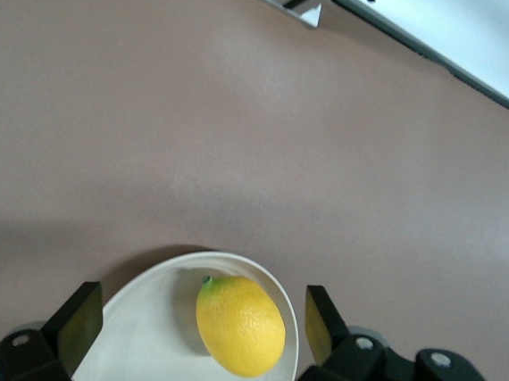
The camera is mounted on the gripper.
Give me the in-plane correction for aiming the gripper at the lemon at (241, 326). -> 2.1 cm to the right and 5.3 cm down, roughly.
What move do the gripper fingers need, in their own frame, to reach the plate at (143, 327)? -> It needs 5.4 cm to the left, 6.9 cm down and 9.8 cm forward.
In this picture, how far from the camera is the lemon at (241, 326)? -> The lemon at (241, 326) sits about 24.0 cm away.
